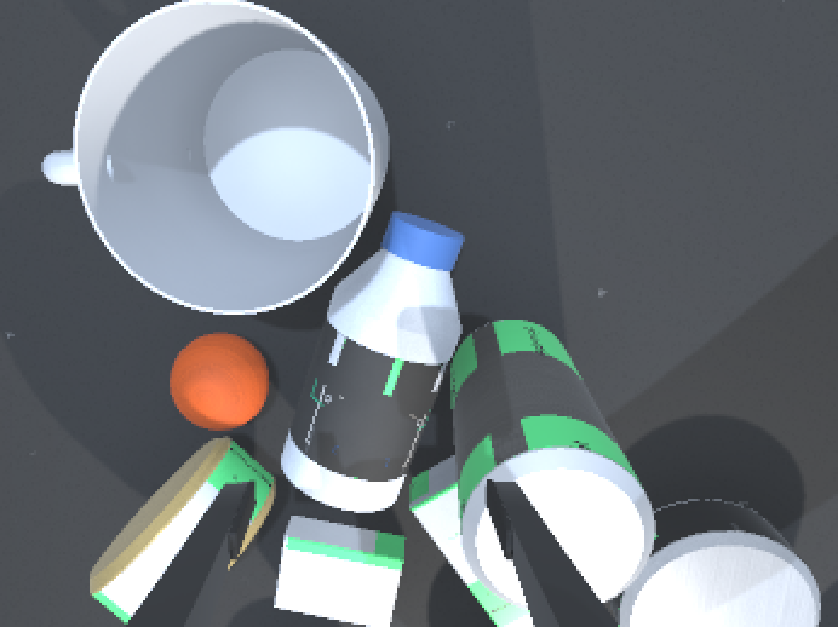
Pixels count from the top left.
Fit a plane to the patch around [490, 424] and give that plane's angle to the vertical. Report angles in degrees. Approximately 0°.
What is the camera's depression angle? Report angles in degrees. Approximately 74°.
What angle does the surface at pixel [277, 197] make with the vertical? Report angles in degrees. Approximately 90°.
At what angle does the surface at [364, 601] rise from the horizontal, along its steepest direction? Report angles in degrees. Approximately 0°.
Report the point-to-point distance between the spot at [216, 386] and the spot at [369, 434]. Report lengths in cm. Approximately 7 cm.
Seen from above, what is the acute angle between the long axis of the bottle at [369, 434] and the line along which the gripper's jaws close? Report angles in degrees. Approximately 72°.
